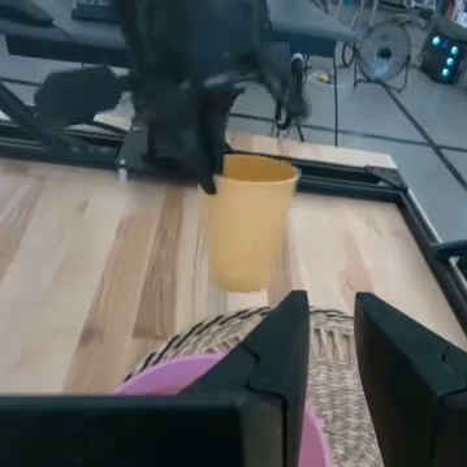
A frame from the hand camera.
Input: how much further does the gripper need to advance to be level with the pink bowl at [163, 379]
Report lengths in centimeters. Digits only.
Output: 13.1
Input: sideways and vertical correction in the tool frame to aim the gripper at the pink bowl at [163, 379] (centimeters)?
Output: 9.6 to the left and 13.0 down
